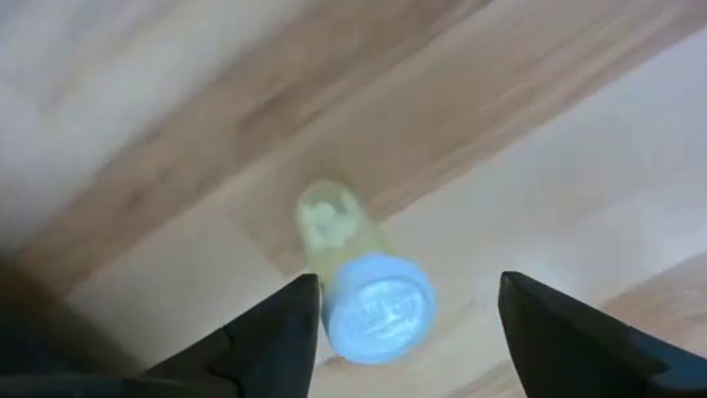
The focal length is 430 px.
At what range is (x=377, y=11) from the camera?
4.99 inches

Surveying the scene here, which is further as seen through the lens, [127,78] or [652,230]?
[652,230]

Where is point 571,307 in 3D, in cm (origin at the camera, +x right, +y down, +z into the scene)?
(4.2, 2.1, 8.0)

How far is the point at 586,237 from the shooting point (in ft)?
0.53

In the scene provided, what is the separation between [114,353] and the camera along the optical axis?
0.579ft

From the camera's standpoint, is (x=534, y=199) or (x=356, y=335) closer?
(x=356, y=335)

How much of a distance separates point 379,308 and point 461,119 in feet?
0.25

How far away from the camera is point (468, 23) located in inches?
5.06

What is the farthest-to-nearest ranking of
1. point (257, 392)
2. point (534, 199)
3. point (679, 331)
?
point (679, 331) > point (534, 199) > point (257, 392)

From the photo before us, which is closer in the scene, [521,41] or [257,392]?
[257,392]

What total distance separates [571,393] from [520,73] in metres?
0.10

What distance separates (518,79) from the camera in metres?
0.14

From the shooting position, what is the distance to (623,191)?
0.15m

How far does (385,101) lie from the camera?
5.41 inches

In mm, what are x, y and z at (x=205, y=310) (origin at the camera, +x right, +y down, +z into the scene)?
(-58, 44, 169)

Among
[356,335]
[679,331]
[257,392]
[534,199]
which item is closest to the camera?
[257,392]

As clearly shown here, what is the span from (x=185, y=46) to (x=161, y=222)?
0.06m

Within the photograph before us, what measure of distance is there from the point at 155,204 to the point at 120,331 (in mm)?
61

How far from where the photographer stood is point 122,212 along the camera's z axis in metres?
0.15

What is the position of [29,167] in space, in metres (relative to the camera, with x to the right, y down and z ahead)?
(-0.105, -0.010, 0.143)

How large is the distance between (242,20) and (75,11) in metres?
0.05

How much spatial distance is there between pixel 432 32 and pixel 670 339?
17.6 centimetres

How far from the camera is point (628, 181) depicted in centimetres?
15.2
